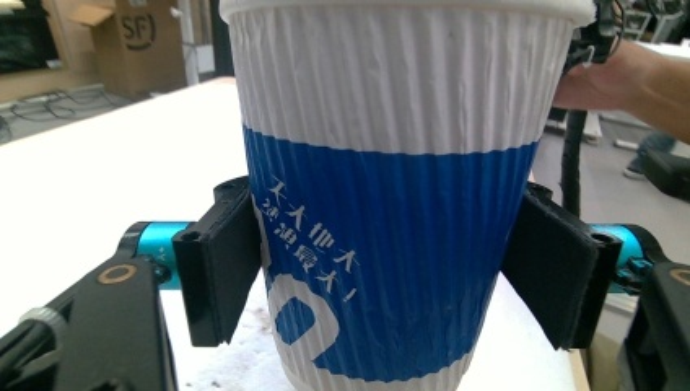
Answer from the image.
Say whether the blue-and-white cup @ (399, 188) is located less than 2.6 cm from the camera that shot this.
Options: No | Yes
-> No
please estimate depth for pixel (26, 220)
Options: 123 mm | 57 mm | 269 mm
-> 269 mm
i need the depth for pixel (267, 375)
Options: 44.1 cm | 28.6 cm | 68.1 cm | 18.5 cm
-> 18.5 cm
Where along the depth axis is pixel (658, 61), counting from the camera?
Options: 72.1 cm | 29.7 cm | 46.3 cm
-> 29.7 cm
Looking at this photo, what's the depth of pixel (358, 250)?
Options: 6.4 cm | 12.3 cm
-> 6.4 cm
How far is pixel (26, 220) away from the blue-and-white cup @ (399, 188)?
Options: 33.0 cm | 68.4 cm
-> 33.0 cm
